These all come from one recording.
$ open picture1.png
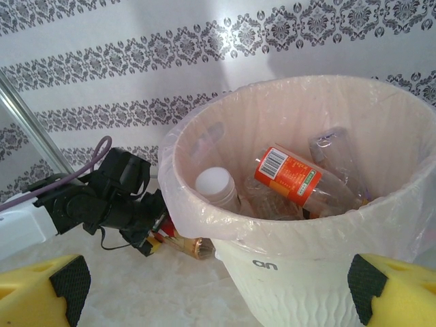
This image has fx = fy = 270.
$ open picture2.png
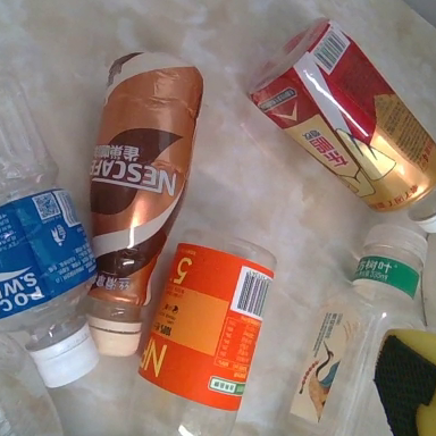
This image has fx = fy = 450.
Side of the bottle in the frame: left.
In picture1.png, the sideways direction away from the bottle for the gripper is left.
